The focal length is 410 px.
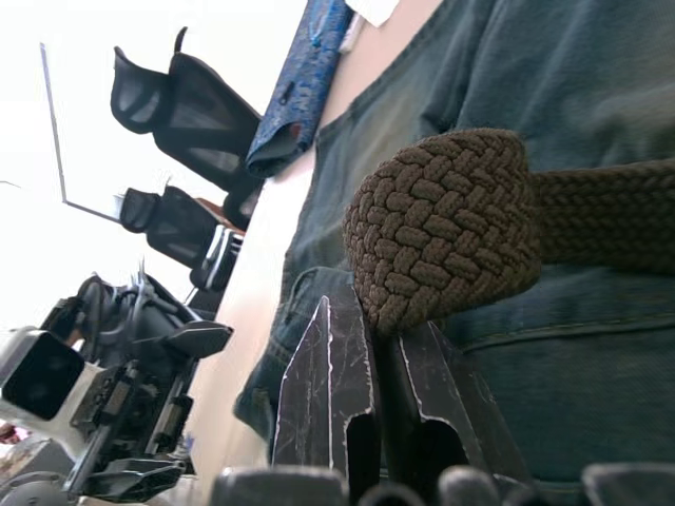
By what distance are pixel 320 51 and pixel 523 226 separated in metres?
0.596

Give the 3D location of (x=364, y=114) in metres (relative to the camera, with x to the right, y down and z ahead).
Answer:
(0.026, -0.134, 0.410)

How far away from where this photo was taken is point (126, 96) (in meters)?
1.184

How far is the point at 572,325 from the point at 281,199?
50.9cm

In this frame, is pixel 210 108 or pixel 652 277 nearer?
pixel 652 277

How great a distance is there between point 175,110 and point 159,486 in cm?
118.8

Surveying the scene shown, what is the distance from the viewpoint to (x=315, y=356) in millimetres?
69

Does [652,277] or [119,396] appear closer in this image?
[652,277]

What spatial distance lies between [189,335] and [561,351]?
20.3 centimetres

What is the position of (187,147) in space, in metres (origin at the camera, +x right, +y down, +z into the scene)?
(-0.473, -0.325, 1.297)

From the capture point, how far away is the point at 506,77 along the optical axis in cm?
20.5

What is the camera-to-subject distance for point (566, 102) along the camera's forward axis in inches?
6.71

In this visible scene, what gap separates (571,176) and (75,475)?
0.864 feet

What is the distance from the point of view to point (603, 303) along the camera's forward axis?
0.391ft

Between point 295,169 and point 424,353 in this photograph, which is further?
point 295,169

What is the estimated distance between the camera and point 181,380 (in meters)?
0.273

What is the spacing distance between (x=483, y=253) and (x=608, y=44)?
14.8 cm

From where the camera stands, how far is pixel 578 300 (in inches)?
4.93

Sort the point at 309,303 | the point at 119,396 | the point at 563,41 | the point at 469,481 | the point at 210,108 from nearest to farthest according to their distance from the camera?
the point at 469,481 → the point at 563,41 → the point at 119,396 → the point at 309,303 → the point at 210,108

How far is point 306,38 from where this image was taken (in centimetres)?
68.5

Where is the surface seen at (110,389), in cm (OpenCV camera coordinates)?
(-13.2, 8.0, 23.9)

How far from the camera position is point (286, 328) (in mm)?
325

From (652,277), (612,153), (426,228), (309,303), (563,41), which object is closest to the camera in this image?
(426,228)
